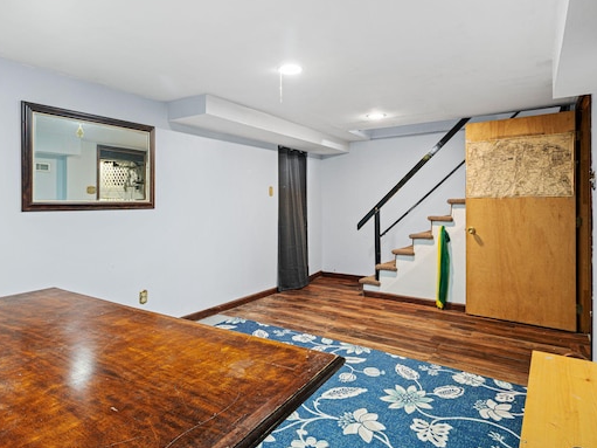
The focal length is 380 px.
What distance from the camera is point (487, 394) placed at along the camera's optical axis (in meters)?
2.43

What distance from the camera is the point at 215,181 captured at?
13.7 feet

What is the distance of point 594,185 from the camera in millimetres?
2762

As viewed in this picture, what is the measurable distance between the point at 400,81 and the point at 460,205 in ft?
6.18

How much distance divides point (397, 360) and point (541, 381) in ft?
4.76

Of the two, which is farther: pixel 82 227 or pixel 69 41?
pixel 82 227

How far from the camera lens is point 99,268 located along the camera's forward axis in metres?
3.04

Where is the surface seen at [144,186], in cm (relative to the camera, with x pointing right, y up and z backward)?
(-138, 33, -337)

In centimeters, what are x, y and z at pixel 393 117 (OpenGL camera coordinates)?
(106, 119, -435)

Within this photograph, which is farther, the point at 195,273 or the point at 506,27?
the point at 195,273

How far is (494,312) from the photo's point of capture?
403cm

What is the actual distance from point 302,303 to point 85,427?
4025 mm

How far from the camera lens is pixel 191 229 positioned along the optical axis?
3.89 m

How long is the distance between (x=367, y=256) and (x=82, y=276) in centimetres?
410

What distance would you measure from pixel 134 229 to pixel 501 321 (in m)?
3.72

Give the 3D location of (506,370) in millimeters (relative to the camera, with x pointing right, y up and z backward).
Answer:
(1509, -1064, -2814)

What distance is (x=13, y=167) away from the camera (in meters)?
2.50

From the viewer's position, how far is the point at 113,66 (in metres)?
2.61

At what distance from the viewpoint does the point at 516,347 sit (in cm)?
327

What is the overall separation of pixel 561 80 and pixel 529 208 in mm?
1960

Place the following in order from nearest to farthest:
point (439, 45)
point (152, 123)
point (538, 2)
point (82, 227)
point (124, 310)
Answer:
point (124, 310) < point (538, 2) < point (439, 45) < point (82, 227) < point (152, 123)

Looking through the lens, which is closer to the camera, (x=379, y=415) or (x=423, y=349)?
(x=379, y=415)

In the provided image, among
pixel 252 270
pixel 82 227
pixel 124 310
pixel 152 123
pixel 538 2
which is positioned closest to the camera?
pixel 124 310
